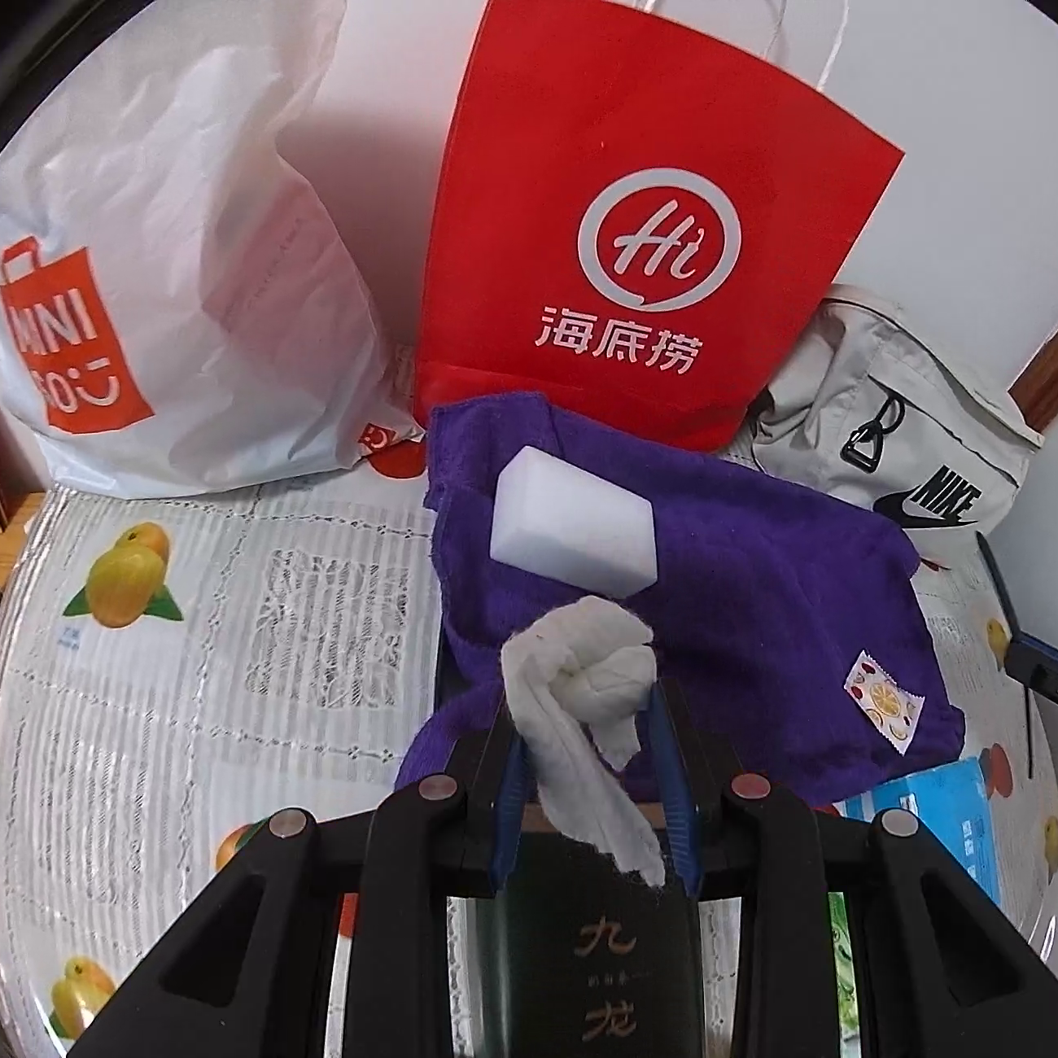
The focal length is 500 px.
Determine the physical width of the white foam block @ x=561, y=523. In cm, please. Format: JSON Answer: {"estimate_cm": 5}
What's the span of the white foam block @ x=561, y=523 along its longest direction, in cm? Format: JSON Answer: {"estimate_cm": 8}
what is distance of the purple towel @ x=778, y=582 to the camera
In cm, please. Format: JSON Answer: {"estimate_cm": 32}
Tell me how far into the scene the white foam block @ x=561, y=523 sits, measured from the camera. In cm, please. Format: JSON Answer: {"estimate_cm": 23}
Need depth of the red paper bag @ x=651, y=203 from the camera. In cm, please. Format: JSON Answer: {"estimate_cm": 19}
